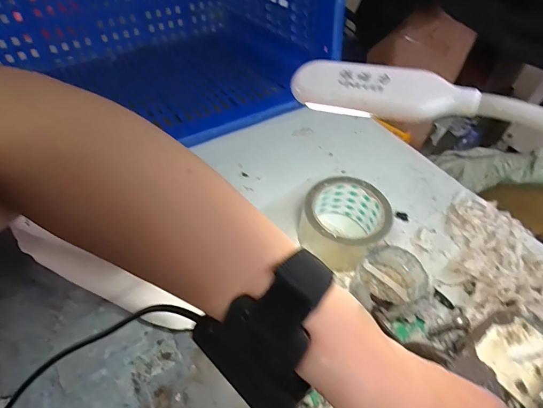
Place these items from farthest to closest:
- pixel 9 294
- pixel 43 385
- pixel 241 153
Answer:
pixel 241 153 → pixel 9 294 → pixel 43 385

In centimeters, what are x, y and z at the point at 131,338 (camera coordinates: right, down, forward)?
(-14.2, 13.6, 37.4)

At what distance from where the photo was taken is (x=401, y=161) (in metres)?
0.563

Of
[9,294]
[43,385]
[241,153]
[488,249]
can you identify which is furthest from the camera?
[241,153]

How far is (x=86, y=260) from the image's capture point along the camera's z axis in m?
0.369

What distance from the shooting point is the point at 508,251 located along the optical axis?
1.460 feet

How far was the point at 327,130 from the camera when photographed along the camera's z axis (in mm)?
600

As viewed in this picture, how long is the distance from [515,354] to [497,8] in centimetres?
139.6

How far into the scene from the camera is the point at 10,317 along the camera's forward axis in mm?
382

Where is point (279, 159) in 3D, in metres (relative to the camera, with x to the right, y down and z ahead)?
(0.012, -0.067, 0.552)

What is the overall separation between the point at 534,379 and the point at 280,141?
0.425 m

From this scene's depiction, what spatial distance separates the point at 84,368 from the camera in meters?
0.354

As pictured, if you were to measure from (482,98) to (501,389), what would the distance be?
19.1cm

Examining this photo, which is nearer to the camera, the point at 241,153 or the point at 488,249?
the point at 488,249

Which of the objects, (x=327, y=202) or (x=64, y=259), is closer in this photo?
(x=64, y=259)

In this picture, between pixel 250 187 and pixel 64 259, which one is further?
pixel 250 187

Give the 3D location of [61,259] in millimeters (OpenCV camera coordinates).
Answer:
(-214, 57, 376)

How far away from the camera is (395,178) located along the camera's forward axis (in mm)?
545

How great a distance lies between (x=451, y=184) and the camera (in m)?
0.535

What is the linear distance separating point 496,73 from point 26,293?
175.1cm

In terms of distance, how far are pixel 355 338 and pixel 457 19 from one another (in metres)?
1.455

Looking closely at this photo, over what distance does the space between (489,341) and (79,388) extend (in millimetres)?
353

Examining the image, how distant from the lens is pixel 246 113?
1.899ft
